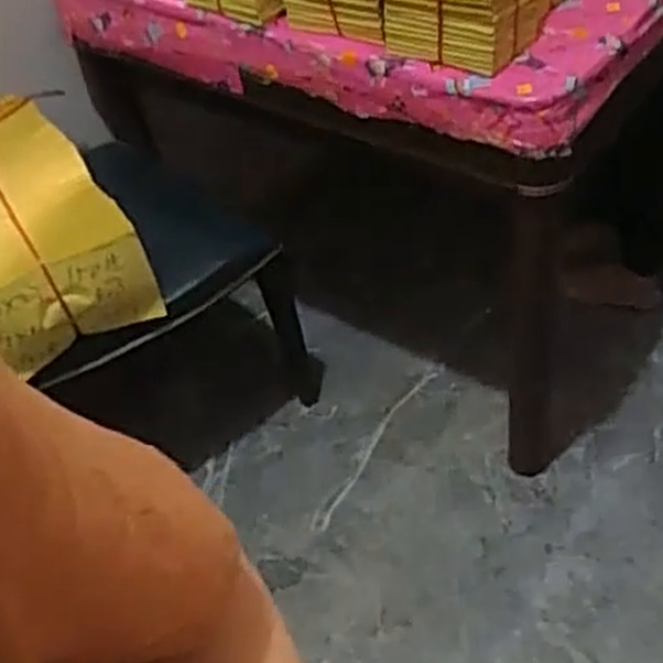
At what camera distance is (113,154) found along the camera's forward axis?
1891 mm

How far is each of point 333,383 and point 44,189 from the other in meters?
0.77

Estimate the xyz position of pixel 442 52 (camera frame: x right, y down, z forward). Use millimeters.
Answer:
(148, -375, 1134)

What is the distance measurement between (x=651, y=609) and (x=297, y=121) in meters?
0.98

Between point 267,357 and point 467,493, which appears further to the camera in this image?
point 267,357

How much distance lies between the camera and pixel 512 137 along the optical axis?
108.5cm

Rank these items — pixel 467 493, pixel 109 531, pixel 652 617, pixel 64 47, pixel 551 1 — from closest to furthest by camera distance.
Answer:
1. pixel 109 531
2. pixel 551 1
3. pixel 652 617
4. pixel 467 493
5. pixel 64 47

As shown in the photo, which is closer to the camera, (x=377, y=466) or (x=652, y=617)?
(x=652, y=617)

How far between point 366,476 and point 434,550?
20.8 centimetres

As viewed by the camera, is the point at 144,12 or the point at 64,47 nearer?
the point at 144,12

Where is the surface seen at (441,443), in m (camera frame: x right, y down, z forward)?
(0.217, 0.216, 1.722)

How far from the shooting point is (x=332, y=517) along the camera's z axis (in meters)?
1.65

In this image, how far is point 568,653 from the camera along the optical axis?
1385 millimetres

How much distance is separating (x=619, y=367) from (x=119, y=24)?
1153 millimetres

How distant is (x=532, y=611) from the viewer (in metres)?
1.44

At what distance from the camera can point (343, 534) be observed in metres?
1.62

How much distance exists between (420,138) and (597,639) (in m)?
0.84

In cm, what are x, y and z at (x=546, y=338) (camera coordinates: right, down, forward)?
(47.3, 1.6, 188.3)

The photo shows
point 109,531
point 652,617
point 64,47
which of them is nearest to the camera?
point 109,531

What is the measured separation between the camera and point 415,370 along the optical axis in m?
1.91

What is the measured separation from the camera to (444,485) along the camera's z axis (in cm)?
166.6

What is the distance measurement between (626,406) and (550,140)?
2.531 feet

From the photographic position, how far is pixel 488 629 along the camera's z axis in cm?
143.8
